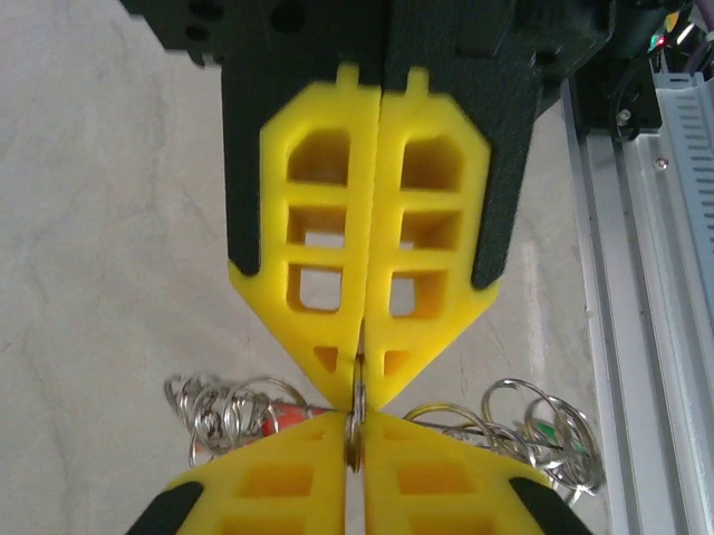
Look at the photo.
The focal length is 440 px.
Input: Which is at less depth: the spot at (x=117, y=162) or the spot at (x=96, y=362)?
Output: the spot at (x=96, y=362)
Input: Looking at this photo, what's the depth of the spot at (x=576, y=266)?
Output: 342mm
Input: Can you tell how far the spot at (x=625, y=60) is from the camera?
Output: 386mm
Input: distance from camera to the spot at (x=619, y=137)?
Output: 373mm
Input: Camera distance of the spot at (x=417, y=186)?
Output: 90mm
